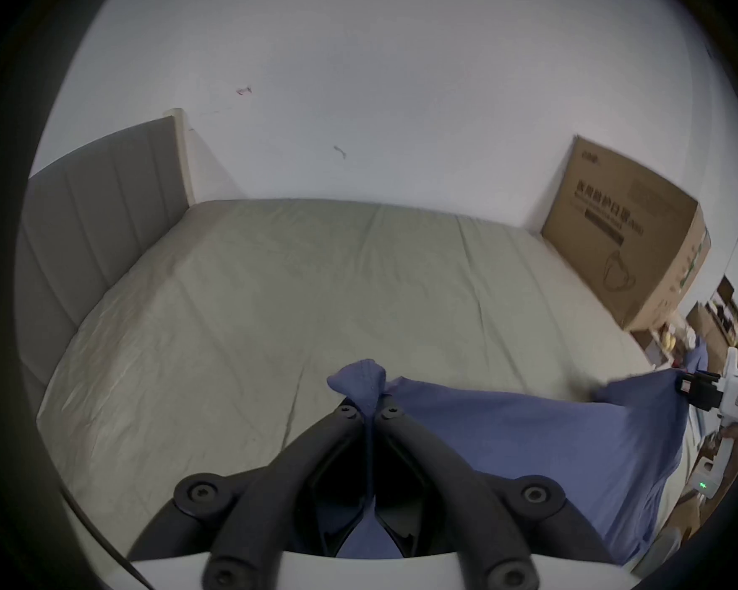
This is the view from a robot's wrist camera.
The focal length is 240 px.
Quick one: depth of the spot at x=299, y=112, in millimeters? 577 mm.
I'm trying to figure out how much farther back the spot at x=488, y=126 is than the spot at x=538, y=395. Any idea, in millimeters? 313 mm.
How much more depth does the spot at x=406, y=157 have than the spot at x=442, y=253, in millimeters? 127 mm.
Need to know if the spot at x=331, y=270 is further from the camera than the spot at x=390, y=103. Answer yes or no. No.
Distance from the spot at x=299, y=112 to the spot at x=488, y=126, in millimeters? 622 mm.
